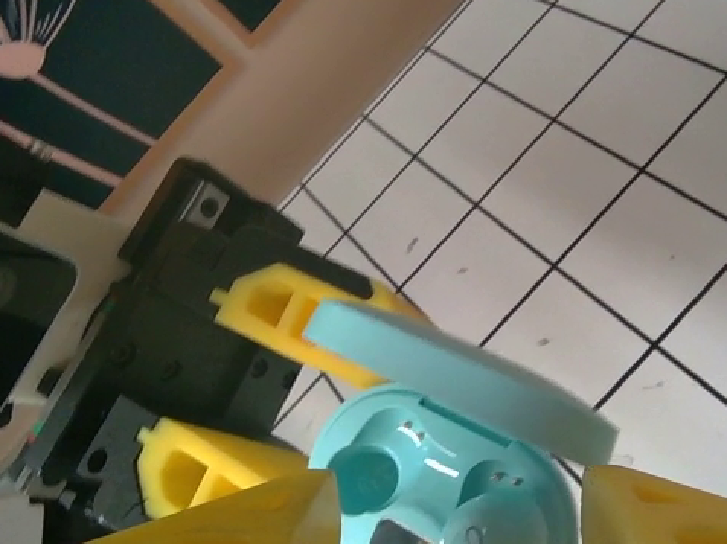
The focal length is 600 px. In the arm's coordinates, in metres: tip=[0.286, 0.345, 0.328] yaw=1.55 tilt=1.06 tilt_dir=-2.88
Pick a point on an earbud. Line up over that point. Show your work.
Earbud: at (494, 543)
Where the gripper would land: (498, 511)
Error right in the picture ≈ -0.002 m
Error up in the picture ≈ -0.005 m
Picture right, in the arm's axes = (cos(yaw), sin(yaw)) = (cos(1.55), sin(1.55)) = (0.021, 1.000)
Picture up, in the arm's axes = (-sin(yaw), cos(yaw)) = (-1.000, 0.021)
Move = error right × picture right + error up × picture up = -0.002 × (0.021, 1.000) + (-0.005) × (-1.000, 0.021) = (0.005, -0.002) m
New position = tip + move = (0.286, 0.345) + (0.005, -0.002) = (0.291, 0.343) m
Distance to move = √(0.005² + (-0.002)²) = 0.005 m
Lined up to begin with (within 0.02 m)? 0.005 < 0.02, so yes
